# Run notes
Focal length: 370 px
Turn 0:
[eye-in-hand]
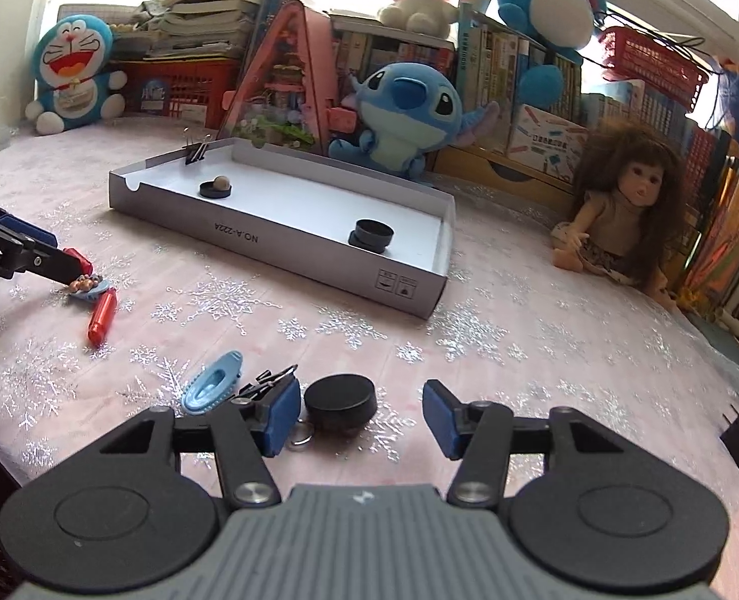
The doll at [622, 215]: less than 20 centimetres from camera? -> No.
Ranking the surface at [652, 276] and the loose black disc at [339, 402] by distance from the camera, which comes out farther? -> surface at [652, 276]
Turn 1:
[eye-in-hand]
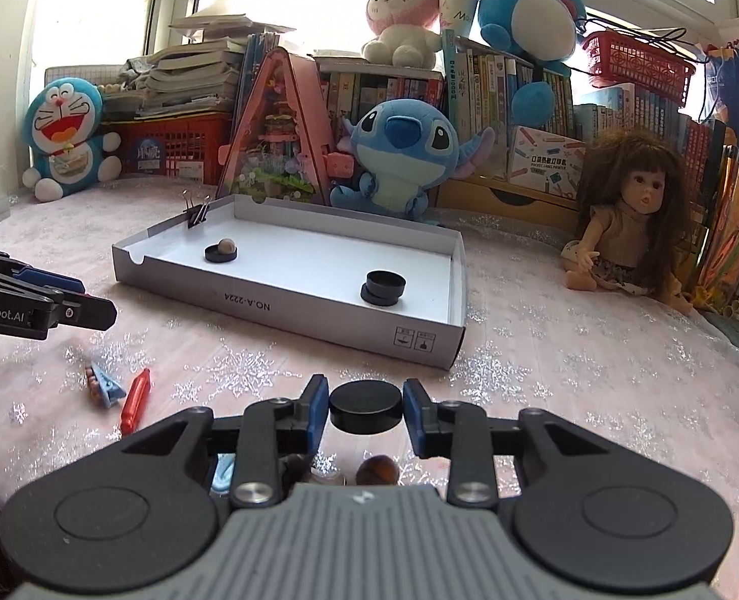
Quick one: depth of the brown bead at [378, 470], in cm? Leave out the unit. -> 16.1
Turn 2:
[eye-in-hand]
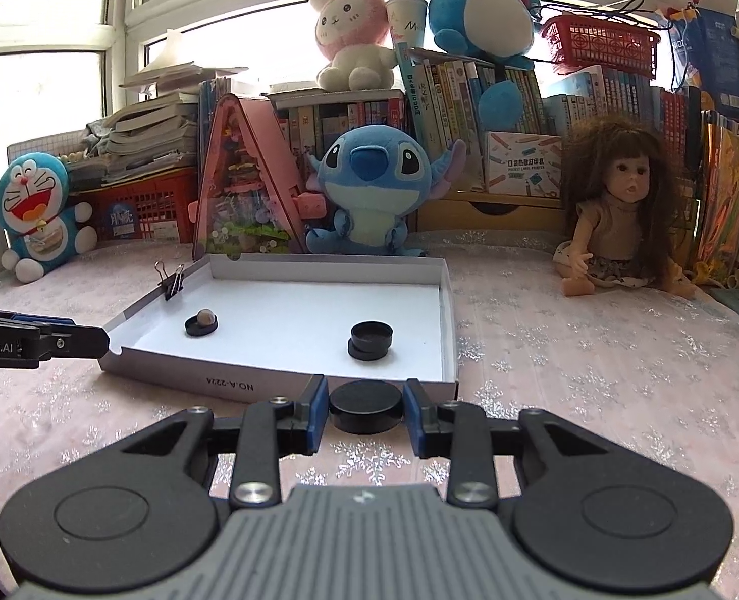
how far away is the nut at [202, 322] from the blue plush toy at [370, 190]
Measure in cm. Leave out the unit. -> 25.1
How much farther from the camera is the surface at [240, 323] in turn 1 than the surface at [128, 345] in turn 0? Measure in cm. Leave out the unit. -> 9.8
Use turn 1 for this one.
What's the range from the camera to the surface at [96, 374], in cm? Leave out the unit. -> 17.7
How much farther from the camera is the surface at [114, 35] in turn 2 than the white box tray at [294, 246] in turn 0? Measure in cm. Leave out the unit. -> 38.0
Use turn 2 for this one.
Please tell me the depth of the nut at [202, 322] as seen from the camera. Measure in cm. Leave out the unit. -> 33.8
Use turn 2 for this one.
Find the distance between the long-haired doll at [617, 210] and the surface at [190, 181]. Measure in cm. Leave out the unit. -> 67.2
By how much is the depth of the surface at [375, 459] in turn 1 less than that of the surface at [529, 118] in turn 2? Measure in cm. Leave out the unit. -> 35.0
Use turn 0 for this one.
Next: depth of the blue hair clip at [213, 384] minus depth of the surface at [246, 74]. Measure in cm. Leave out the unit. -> -29.3
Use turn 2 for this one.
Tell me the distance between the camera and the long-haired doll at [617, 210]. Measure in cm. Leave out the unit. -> 40.5
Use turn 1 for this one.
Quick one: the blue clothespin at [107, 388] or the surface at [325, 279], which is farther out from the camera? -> surface at [325, 279]
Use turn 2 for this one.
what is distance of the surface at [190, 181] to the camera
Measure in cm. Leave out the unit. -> 58.7
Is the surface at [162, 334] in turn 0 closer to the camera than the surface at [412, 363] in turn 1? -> Yes.
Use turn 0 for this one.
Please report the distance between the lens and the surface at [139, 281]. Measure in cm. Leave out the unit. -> 21.4
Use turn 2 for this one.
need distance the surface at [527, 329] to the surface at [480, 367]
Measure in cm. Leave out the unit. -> 8.4
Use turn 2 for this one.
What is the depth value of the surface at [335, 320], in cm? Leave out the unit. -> 36.3
